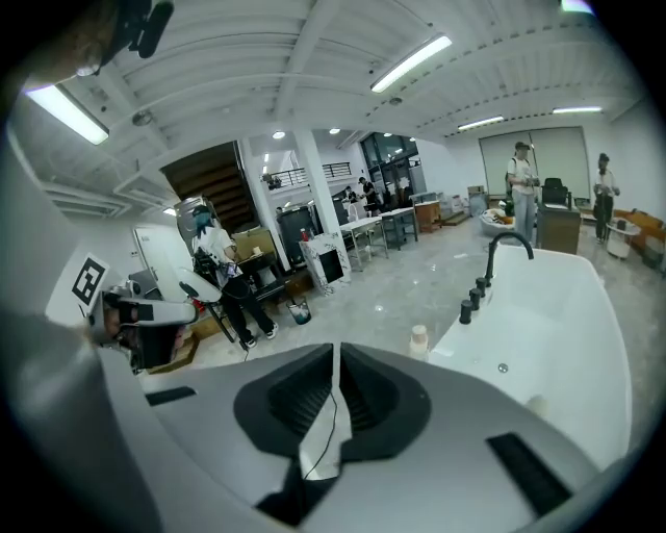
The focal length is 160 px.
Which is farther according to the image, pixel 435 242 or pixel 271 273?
pixel 435 242

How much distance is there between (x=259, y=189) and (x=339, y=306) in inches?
81.61

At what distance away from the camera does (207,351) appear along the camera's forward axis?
158.2 centimetres

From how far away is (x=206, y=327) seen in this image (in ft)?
6.15

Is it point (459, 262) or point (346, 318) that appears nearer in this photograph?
point (346, 318)

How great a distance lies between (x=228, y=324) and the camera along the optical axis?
2.02 metres

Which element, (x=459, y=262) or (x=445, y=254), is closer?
(x=459, y=262)

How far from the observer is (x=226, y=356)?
1449 millimetres

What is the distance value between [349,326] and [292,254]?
5.422 ft

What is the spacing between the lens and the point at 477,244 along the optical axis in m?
2.26

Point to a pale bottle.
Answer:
(418, 338)

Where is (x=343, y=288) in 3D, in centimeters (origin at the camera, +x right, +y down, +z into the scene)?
(10.0, 31.5, 228.5)

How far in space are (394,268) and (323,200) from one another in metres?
1.59

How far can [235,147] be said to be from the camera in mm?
2013

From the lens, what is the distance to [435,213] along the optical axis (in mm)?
3606

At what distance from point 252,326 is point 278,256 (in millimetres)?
1124

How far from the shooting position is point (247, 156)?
1933 millimetres

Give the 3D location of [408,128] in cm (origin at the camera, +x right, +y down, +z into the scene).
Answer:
(181.3, -353.4, 302.3)
